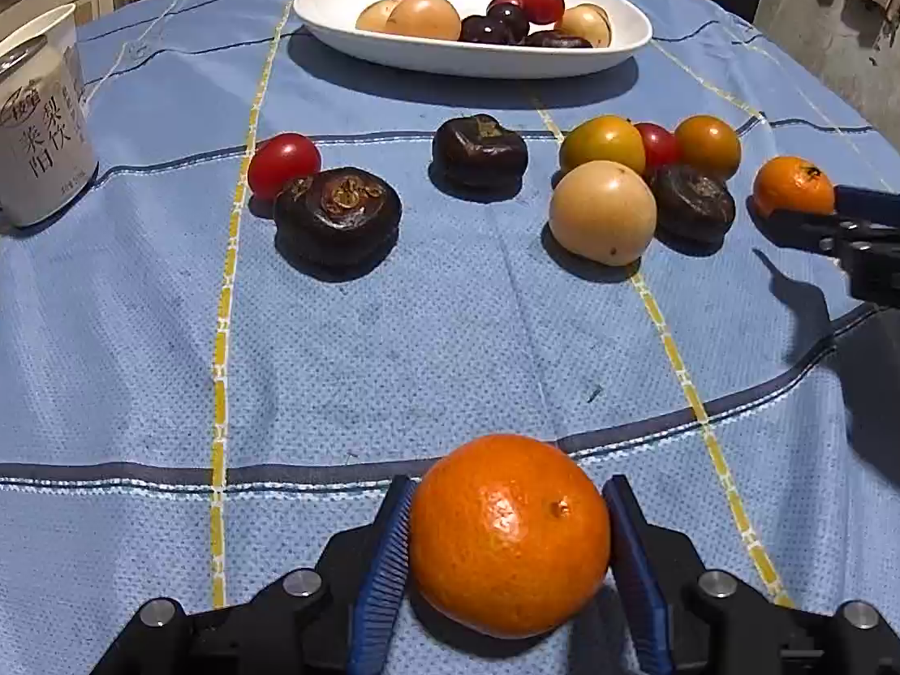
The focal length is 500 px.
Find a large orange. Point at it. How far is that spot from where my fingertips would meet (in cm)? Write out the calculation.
Where the fingertips would meet: at (506, 497), depth ~ 13.1 cm
Large orange: at (508, 543), depth ~ 9.2 cm
Ahead = object depth - fingertip depth = 9.2 - 13.1 = -3.9 cm
Right of the fingertips ~ 0.0 cm
Down from the fingertips ~ -0.1 cm
Straight-line distance = sqrt(ahead**2 + right**2 + down**2) = sqrt((-3.9)**2 + 0.0**2 + (-0.1)**2) = 3.9 cm
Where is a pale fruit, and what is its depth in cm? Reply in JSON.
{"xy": [603, 207], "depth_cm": 17.0}
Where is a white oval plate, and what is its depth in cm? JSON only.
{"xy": [328, 6], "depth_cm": 28.0}
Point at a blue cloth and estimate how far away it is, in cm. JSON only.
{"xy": [418, 342], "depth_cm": 16.4}
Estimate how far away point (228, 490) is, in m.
0.13
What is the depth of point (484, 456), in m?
0.10
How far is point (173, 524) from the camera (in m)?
0.12
